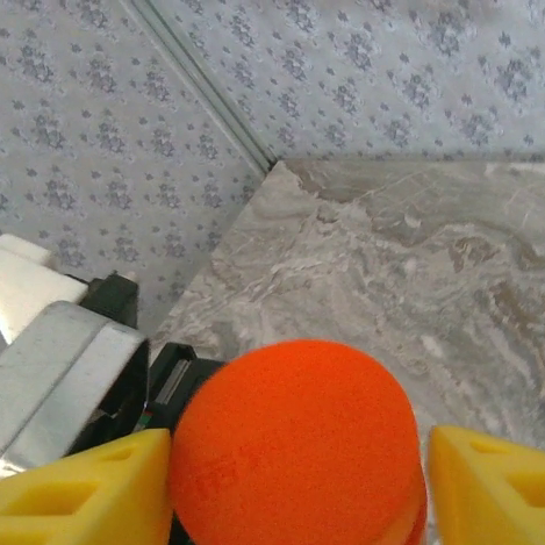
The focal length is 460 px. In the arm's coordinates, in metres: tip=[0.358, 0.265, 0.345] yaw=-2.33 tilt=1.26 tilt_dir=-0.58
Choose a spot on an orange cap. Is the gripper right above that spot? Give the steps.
Orange cap: at (296, 446)
Where the gripper would land: (301, 451)
Gap right in the picture ≈ 0.006 m
Gap up in the picture ≈ -0.004 m
Picture right, in the arm's axes = (cos(yaw), sin(yaw)) = (cos(-2.33), sin(-2.33)) = (-0.688, -0.725)
Picture up, in the arm's axes = (-sin(yaw), cos(yaw)) = (0.725, -0.688)
Move = gap right × picture right + gap up × picture up = 0.006 × (-0.688, -0.725) + (-0.004) × (0.725, -0.688) = (-0.007, -0.002) m
Goal = tip + move = (0.358, 0.265) + (-0.007, -0.002) = (0.351, 0.263) m
Length of the move = √((-0.007)² + (-0.002)²) = 0.007 m
Lined up (within 0.02 m)? 0.007 < 0.02, so yes
